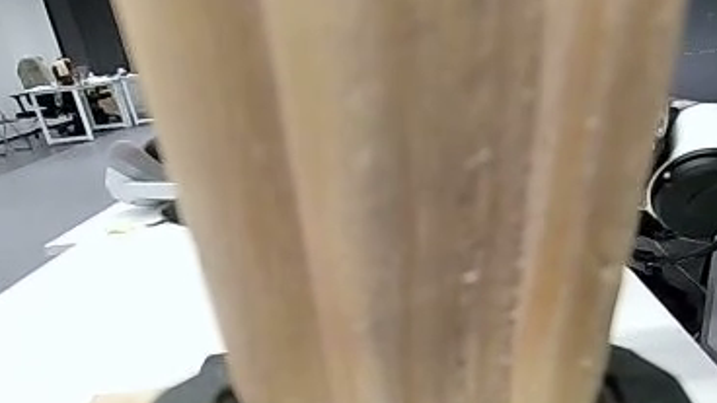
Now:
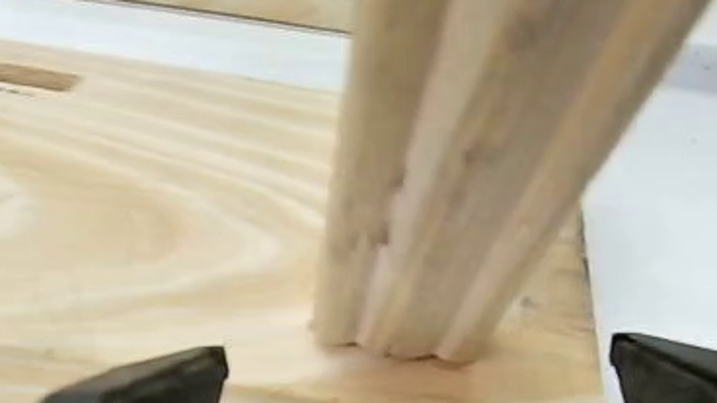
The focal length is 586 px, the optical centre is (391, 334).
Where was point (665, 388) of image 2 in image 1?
on the gripper
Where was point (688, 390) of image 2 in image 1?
on the gripper
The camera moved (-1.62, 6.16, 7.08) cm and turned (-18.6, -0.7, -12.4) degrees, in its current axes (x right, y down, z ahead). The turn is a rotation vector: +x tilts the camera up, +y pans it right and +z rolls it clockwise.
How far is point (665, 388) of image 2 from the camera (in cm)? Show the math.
Match in image 1: it moves with the camera, so can't triangulate
Depth ≈ 8.0 cm
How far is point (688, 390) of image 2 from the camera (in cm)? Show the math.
Match in image 1: it moves with the camera, so can't triangulate
Depth ≈ 7.4 cm
